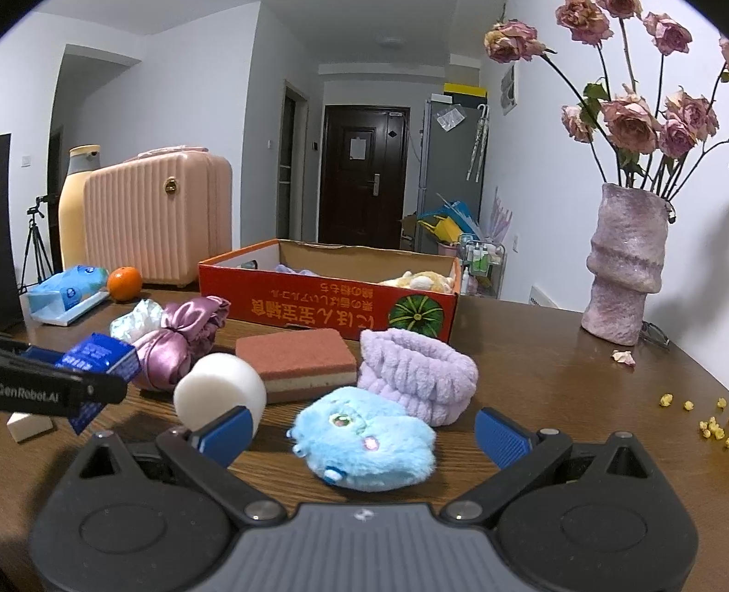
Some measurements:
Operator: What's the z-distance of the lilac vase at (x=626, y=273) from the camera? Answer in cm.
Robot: 39.3
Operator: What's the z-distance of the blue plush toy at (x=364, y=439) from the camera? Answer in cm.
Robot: 18.1
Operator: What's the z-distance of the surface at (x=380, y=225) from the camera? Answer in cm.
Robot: 482.8
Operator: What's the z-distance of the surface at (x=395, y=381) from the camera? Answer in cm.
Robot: 25.0
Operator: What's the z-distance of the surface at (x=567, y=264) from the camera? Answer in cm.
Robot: 108.9
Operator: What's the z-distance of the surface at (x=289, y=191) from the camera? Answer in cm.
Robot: 398.2
